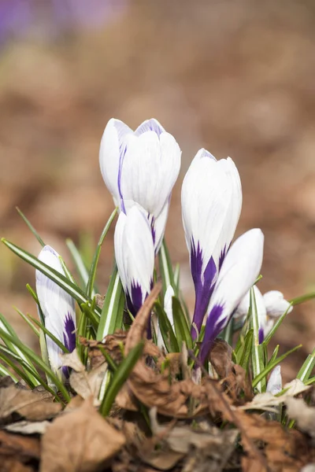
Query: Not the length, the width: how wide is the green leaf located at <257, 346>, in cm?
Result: around 0.5cm
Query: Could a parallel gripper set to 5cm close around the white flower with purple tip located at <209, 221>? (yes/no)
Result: yes
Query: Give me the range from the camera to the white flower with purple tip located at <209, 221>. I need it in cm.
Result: around 40.1cm
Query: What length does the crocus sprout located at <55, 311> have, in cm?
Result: around 6.3cm
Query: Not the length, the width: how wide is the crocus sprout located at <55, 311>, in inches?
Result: around 0.6in
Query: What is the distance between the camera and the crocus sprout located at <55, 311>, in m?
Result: around 0.426m
